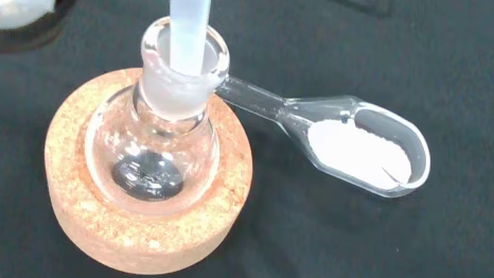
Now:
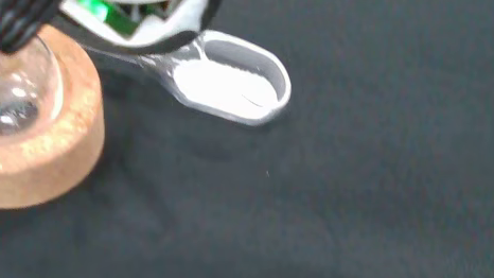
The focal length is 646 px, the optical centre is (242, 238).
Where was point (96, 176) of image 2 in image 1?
[230, 243]
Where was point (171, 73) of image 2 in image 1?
[305, 132]
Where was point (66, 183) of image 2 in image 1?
[205, 252]
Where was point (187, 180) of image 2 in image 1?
[318, 253]
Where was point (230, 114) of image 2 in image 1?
[362, 182]
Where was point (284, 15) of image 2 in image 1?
[413, 70]
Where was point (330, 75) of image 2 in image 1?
[457, 143]
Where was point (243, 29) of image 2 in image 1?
[373, 83]
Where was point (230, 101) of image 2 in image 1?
[364, 169]
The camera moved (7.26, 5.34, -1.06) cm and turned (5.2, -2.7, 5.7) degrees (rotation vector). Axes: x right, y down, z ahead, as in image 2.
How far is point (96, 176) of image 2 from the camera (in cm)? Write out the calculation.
Same point in image 1: (230, 243)
Lens distortion: small
Without the rotation = (230, 243) rotated by (-5.2, 2.7, -5.7) degrees = (264, 301)
Parallax in x = 264 - 96 = 168 px
Pixels from centre = 264 - 242 = 22 px
Depth = (focal length * move right - pixels from centre * move ahead) / parallax = (646 * 7.26 - 22 * (-1.06)) / 168 = (4689.96 - (-23.32)) / 168 = 4713.28 / 168 = 28.1 cm
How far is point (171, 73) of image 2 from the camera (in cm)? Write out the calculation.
Same point in image 1: (305, 132)
Lens distortion: small
Without the rotation = (305, 132) rotated by (-5.2, 2.7, -5.7) degrees = (327, 184)
Parallax in x = 327 - 171 = 156 px
Pixels from centre = 327 - 242 = 85 px
Depth = (focal length * move right - pixels from centre * move ahead) / parallax = (646 * 7.26 - 85 * (-1.06)) / 156 = (4689.96 - (-90.1)) / 156 = 4780.06 / 156 = 30.6 cm
